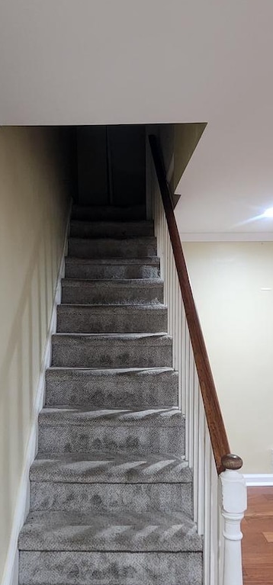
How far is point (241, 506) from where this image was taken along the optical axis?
150 cm

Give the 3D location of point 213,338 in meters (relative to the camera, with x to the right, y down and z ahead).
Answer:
(0.67, 0.40, 4.26)

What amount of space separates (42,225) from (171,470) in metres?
1.54

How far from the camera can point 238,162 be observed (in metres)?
2.37

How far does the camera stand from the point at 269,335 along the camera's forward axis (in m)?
4.30

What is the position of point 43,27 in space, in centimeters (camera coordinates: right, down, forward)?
(-23, -65, 118)

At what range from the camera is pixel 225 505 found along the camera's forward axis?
1497 millimetres

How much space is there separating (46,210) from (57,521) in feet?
5.81

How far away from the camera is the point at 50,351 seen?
9.83 feet

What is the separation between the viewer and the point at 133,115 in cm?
175

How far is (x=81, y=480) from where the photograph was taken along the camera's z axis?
2.35 m

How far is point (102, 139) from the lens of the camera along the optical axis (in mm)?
5189

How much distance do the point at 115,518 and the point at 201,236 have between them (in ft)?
8.65

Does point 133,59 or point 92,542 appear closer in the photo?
point 133,59

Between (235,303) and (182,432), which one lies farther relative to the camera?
(235,303)

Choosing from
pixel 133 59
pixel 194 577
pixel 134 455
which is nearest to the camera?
pixel 133 59

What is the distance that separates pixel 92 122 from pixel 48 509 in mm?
1785

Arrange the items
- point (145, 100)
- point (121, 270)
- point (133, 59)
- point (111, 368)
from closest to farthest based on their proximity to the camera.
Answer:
point (133, 59) < point (145, 100) < point (111, 368) < point (121, 270)

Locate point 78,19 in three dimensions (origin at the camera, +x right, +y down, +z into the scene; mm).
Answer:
(-140, -654, 1151)

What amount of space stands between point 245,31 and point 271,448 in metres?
3.71

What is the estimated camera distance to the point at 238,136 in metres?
2.00

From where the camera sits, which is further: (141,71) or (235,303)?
(235,303)

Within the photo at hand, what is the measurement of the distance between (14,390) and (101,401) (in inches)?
31.8
